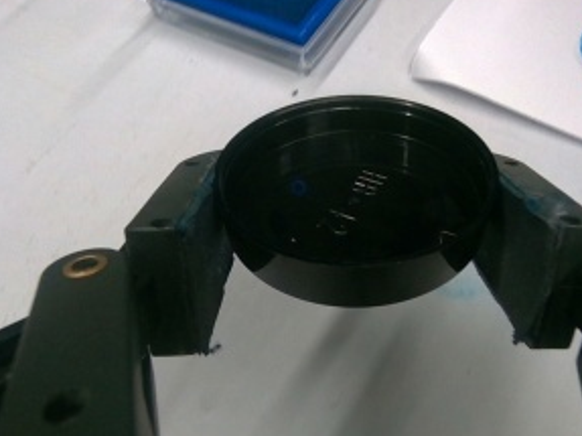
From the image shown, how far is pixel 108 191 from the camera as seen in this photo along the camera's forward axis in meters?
0.174

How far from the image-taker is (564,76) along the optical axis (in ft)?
0.520

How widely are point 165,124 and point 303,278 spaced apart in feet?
0.442

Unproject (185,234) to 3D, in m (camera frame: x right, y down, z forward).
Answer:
(-0.016, 0.002, 0.069)

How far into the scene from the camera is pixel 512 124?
0.508ft

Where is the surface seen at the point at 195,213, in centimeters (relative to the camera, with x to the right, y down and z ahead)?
(-1.6, -0.1, 7.5)

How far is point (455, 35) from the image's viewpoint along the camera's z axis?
0.575 ft

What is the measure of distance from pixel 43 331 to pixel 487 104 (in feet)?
0.519

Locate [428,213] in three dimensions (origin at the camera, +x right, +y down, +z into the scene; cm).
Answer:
(2.8, -0.1, 8.8)

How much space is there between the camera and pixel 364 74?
177mm

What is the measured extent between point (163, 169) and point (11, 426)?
13.6 centimetres

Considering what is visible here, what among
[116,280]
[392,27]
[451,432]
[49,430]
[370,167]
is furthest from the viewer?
[392,27]

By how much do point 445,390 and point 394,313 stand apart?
0.026m

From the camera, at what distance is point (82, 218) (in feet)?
0.559

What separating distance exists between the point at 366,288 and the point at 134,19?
0.203 meters

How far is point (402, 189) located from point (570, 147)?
0.309ft

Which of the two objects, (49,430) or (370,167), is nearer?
(49,430)

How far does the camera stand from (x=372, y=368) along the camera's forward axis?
12.8 cm

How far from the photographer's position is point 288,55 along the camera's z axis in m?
0.182

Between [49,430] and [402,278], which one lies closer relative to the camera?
[49,430]

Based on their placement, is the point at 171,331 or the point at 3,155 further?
the point at 3,155

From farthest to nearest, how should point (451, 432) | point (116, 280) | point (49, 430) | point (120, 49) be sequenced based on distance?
point (120, 49), point (451, 432), point (116, 280), point (49, 430)

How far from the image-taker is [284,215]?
95 mm
